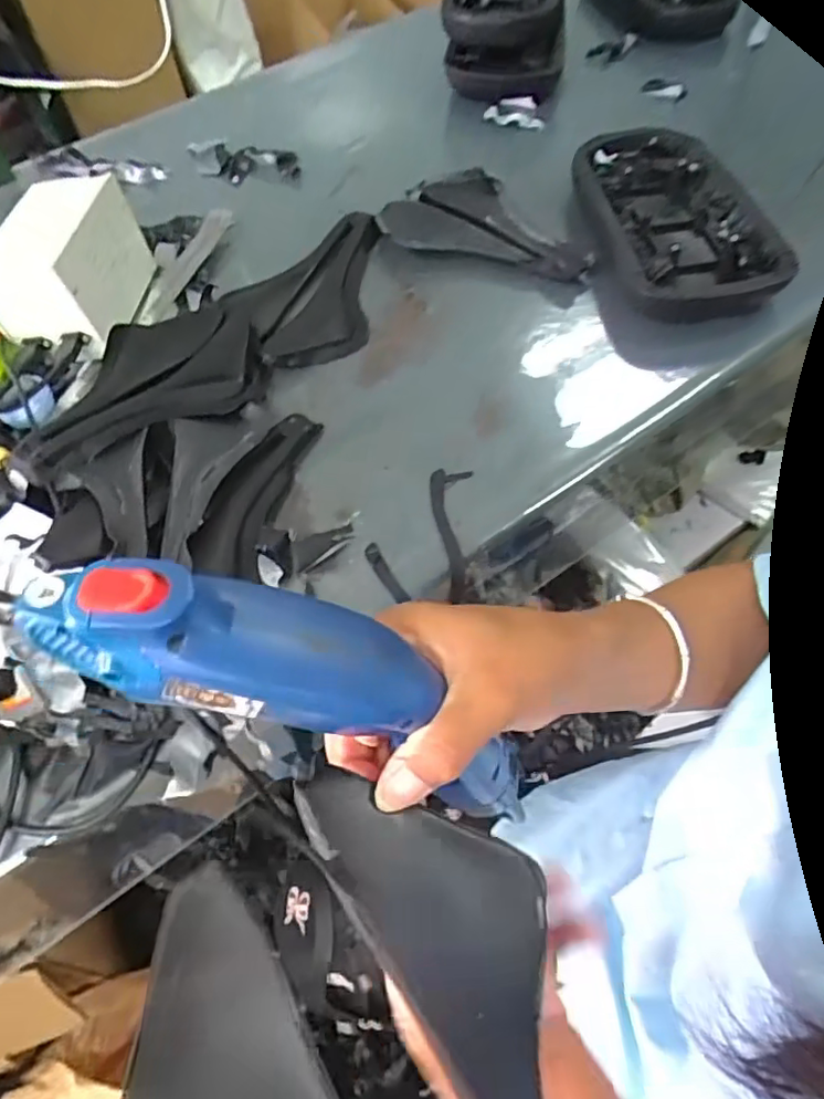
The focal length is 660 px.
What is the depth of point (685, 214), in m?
0.636
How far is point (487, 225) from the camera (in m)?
0.673
